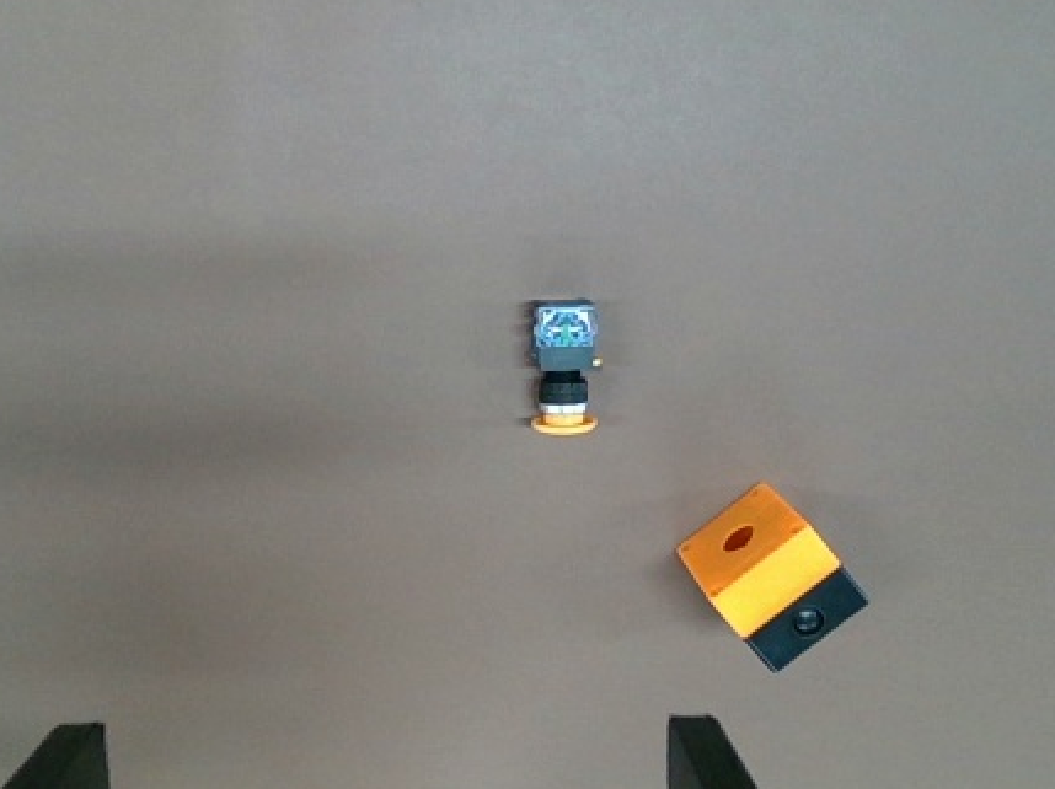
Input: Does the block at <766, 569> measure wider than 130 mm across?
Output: no
